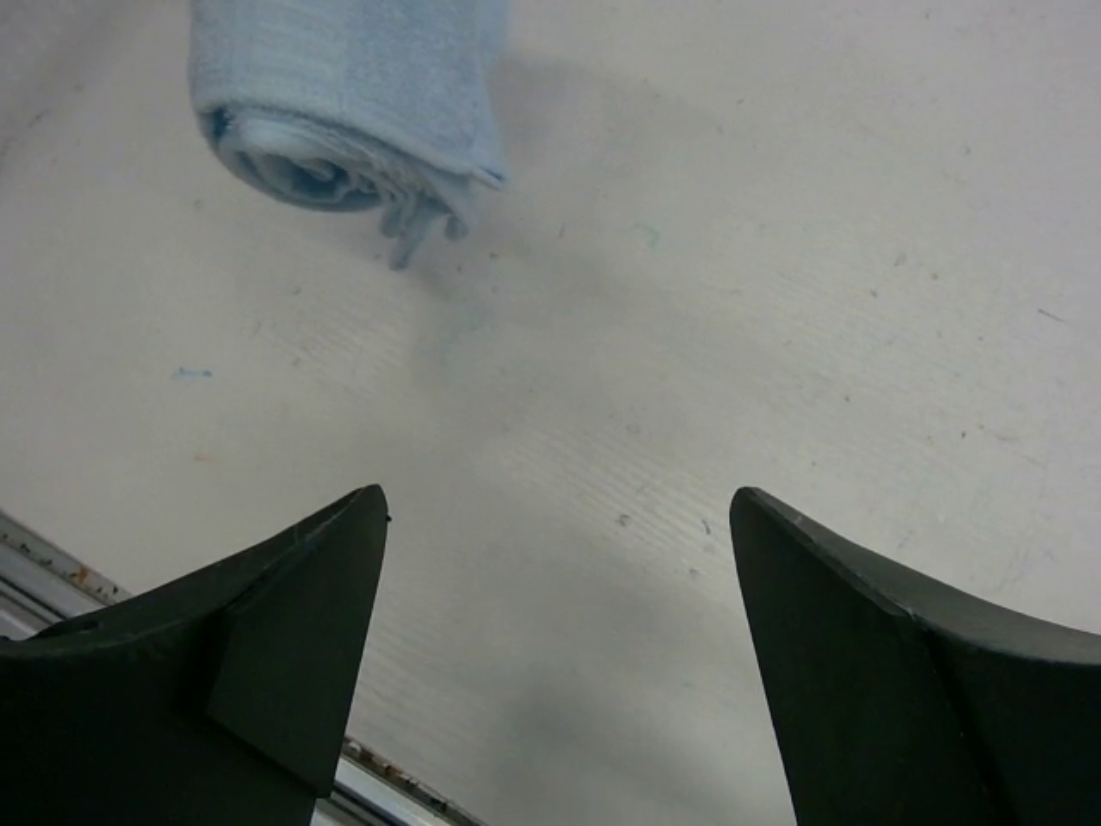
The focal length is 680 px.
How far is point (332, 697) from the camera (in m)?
0.115
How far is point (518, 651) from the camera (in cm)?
24.3
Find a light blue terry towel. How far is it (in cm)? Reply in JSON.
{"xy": [338, 104], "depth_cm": 14.7}
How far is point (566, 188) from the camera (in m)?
0.294
